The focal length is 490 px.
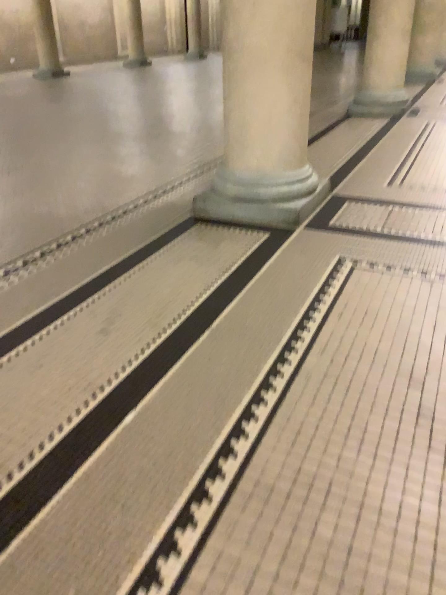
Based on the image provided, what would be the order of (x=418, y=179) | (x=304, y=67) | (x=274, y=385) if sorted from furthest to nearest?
(x=418, y=179) → (x=304, y=67) → (x=274, y=385)

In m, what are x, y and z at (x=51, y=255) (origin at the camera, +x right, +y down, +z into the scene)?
(-0.92, -0.19, 2.67)

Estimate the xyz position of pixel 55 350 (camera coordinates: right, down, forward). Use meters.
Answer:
(-0.63, 0.23, 1.86)

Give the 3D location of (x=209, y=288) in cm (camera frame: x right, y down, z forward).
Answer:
(-6, -1, 231)

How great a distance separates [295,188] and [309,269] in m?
0.78

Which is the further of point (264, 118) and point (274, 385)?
point (264, 118)

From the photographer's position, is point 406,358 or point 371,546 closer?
point 371,546

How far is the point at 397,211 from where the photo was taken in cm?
319

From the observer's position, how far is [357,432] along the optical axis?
1.46m

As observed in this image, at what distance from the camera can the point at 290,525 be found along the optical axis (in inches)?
46.8

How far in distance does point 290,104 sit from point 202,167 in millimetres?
1487

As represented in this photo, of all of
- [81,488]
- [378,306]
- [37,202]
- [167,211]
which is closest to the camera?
[81,488]

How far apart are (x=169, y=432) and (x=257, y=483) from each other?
1.04 feet

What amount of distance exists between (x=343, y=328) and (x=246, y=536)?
3.32 feet

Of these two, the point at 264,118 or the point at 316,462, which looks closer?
the point at 316,462

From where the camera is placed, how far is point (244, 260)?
2576mm

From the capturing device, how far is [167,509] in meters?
1.23

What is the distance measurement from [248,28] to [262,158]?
0.70m

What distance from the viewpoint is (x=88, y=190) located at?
3781 millimetres

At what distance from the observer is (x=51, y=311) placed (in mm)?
2131

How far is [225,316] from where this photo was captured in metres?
2.08

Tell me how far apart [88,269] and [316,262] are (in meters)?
1.16

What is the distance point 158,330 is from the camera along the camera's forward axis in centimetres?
199
